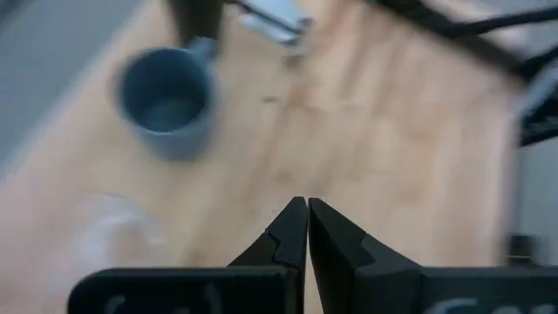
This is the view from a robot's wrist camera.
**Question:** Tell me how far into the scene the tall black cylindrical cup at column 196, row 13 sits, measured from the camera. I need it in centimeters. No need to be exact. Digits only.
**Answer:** 28

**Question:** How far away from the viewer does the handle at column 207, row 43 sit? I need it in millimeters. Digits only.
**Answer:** 308

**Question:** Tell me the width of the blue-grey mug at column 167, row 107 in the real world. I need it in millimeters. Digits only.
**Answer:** 84

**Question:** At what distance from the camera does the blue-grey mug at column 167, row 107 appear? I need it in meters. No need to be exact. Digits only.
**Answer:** 0.31

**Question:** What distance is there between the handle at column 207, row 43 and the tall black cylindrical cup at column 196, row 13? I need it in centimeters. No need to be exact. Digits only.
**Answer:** 4

